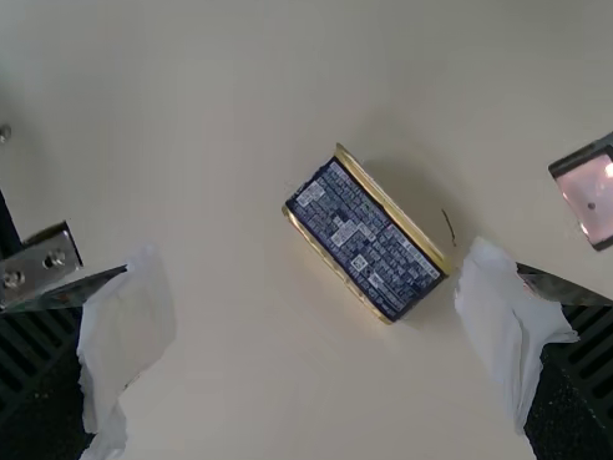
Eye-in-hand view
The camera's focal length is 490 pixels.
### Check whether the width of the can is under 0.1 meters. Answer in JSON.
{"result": true}

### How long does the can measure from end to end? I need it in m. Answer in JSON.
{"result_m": 0.093}

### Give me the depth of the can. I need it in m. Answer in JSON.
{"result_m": 0.273}

